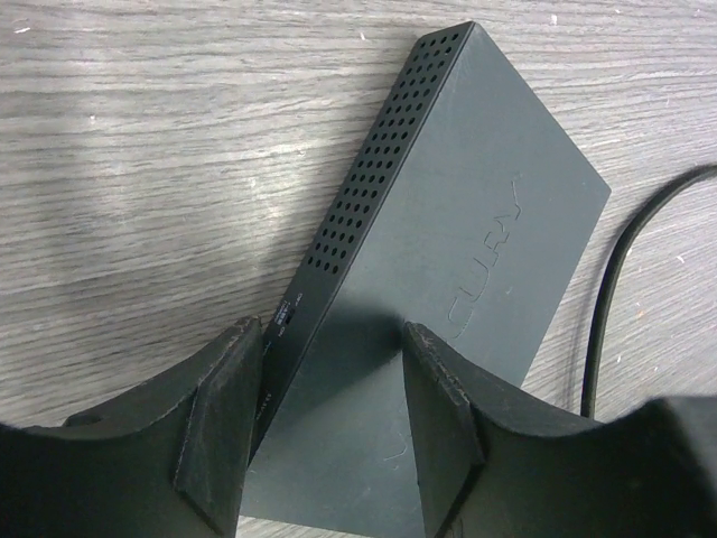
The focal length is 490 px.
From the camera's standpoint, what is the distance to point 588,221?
0.194 meters

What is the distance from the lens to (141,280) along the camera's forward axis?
0.422 feet

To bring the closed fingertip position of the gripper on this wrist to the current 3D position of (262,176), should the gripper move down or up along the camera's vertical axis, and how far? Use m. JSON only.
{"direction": "up", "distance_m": 0.046}

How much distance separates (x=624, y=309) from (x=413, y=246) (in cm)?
18.6

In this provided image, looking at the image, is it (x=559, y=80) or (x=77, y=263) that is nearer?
(x=77, y=263)

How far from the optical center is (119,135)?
0.391 feet

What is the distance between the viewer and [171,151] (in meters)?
0.127

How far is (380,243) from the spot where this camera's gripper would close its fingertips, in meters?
0.031

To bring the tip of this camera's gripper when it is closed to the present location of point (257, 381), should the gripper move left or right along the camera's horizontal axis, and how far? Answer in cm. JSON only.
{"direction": "left", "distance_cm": 2.0}

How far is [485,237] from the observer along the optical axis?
0.540 feet

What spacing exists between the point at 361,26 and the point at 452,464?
5.11 inches

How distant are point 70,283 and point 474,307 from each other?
0.404 ft

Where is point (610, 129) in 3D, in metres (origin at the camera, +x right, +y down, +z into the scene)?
(0.120, -0.067, 0.235)

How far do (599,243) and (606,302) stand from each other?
0.031 meters

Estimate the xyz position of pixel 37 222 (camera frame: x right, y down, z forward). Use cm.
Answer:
(-7.7, -1.1, 11.3)

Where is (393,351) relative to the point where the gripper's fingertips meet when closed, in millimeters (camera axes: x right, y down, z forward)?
(19, 7, 3)

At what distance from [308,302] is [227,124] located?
0.055 meters

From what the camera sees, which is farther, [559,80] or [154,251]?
[559,80]

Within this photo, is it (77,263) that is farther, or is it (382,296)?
(382,296)

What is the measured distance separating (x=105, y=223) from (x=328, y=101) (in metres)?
0.074

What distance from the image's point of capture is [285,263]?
15.2 centimetres

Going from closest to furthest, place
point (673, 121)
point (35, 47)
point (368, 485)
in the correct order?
point (35, 47)
point (368, 485)
point (673, 121)

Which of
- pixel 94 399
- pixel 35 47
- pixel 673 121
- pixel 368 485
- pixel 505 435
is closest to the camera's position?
pixel 505 435

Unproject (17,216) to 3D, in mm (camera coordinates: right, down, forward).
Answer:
(-81, -12, 110)

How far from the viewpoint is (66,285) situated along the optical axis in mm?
119

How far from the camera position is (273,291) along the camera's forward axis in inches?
5.97

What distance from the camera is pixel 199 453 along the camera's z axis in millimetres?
81
